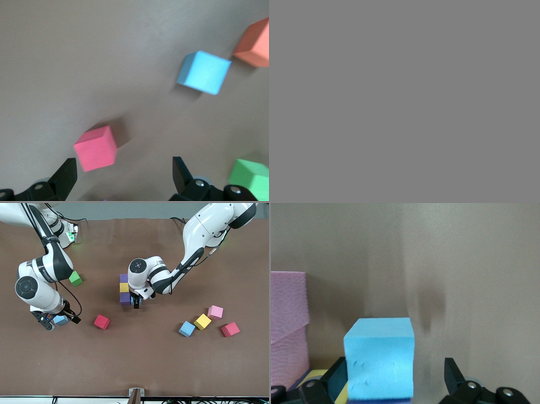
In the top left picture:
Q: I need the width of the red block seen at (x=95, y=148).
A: I'd estimate 8.5 cm.
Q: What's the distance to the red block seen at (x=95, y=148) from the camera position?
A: 30.3 cm, roughly.
